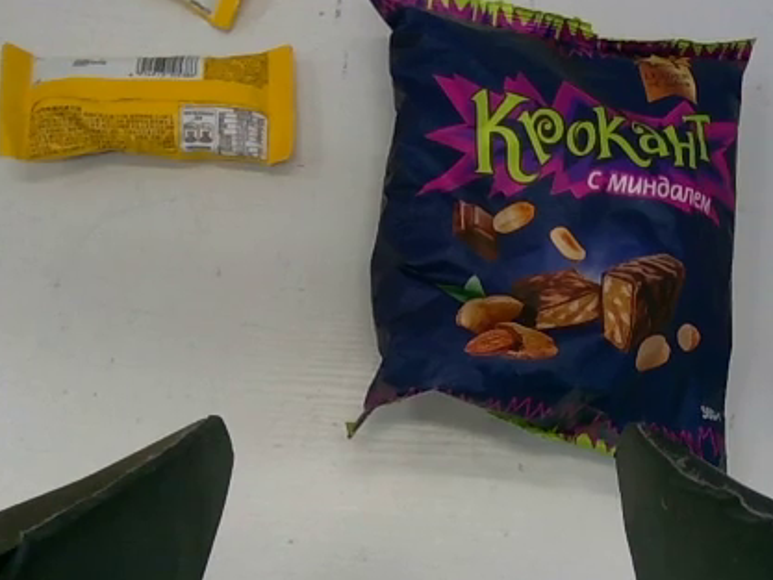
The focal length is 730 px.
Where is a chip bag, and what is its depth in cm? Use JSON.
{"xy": [553, 260], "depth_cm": 30.9}
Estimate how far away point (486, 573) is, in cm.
34.8
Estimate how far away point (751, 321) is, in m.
0.381
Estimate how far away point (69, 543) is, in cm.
8.8
